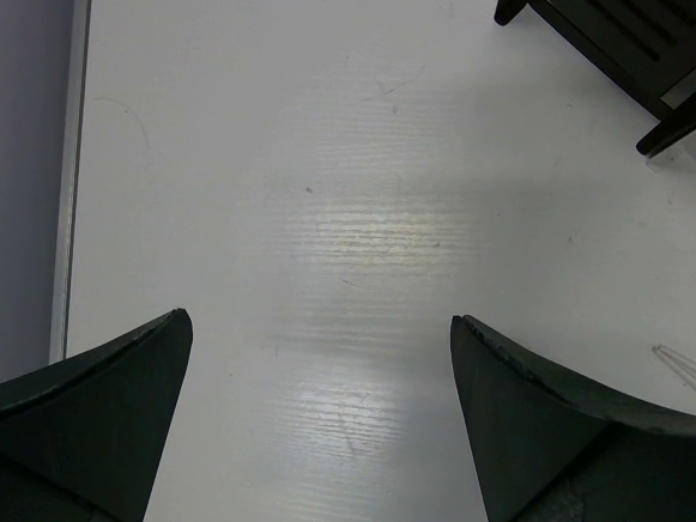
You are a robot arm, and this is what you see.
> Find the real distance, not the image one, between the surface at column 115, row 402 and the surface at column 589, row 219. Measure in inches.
9.0
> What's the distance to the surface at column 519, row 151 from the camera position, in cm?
24.8
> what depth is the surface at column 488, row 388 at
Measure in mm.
116
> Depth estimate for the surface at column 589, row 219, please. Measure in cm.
23.9
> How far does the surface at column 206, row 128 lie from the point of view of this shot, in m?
0.281
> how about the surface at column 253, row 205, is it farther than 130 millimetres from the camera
yes
